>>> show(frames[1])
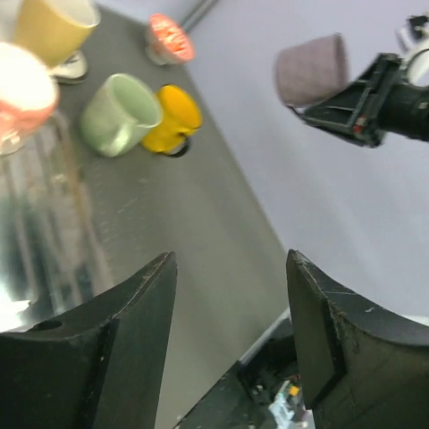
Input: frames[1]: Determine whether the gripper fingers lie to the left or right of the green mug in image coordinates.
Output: right
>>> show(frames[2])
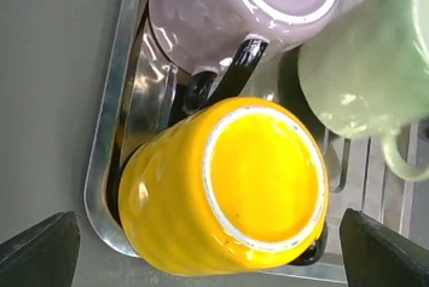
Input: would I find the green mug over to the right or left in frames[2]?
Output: right
